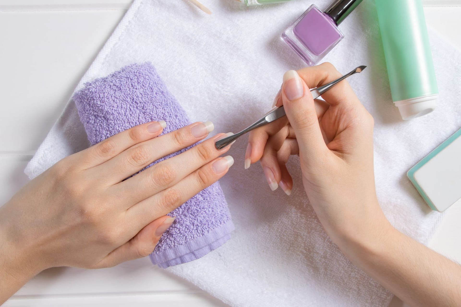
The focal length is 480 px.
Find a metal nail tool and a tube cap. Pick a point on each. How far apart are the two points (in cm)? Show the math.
Metal nail tool: pixel (281, 110), depth ≈ 33.1 cm
Tube cap: pixel (416, 106), depth ≈ 35.4 cm
Gap across the image ≈ 10.3 cm
Depth gap = 35.4 − 33.1 = 2.3 cm
Straight-line distance = √(gap across the image² + depth gap²) = √(10.3² + 2.3²) = 10.6 cm
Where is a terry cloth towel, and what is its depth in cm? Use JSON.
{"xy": [141, 108], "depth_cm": 32.5}
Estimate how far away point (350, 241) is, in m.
0.340
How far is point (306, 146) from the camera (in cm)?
31.2
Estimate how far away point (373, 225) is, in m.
0.339
